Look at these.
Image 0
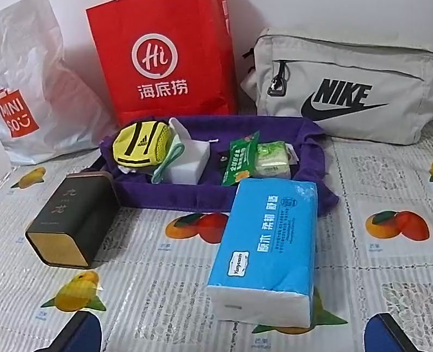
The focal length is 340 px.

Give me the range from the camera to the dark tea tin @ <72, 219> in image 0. Around 0.364m.
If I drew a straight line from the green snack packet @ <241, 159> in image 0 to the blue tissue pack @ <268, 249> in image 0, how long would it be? Around 0.222m.
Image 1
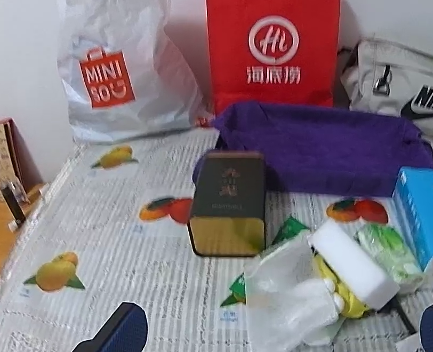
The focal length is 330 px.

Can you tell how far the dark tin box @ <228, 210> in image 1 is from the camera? Around 0.330m.
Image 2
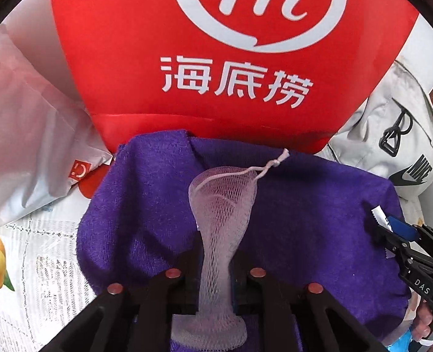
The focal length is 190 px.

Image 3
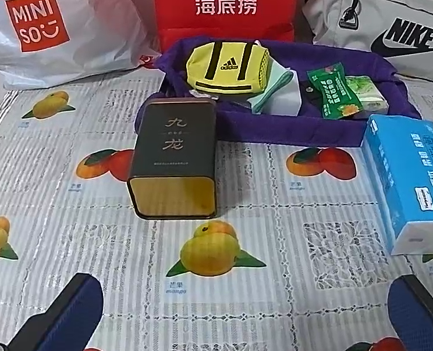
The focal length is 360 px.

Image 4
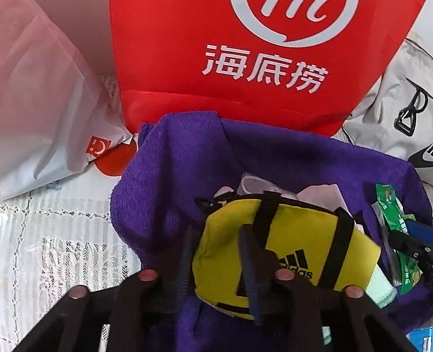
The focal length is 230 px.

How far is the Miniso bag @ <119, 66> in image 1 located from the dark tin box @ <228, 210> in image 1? Around 0.309m.
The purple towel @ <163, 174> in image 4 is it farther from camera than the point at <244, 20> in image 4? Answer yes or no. Yes.
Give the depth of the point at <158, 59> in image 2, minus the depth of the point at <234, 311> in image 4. -0.034m.
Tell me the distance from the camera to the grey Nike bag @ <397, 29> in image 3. Around 0.504m.
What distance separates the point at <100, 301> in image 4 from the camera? Around 0.068m.
